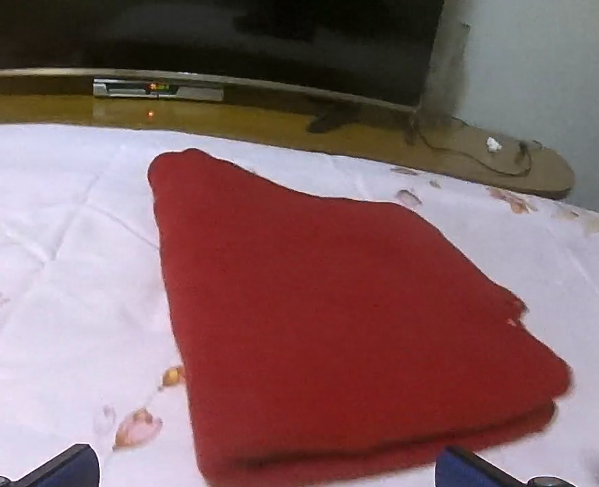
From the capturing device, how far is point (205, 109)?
97.7 cm

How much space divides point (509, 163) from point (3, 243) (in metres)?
1.064

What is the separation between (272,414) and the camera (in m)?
0.201

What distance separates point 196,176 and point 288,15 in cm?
68.6

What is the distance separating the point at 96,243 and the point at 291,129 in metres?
0.658

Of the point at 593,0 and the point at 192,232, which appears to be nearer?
the point at 192,232

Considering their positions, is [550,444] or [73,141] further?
[73,141]

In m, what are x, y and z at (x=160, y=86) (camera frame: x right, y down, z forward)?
(-0.266, -0.316, 0.974)

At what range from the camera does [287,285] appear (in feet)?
0.915

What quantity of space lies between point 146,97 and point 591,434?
0.944 meters

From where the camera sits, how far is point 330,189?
0.538m

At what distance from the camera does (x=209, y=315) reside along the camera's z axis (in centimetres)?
24.2

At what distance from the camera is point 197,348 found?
222mm

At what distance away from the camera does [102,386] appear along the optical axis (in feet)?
0.820

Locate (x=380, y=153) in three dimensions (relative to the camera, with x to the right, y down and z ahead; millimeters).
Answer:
(150, -170, 957)

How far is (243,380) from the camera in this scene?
21.3 centimetres

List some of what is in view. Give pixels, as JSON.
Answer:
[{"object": "red garment", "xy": [339, 318]}]

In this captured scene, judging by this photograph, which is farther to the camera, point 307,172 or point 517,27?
point 517,27
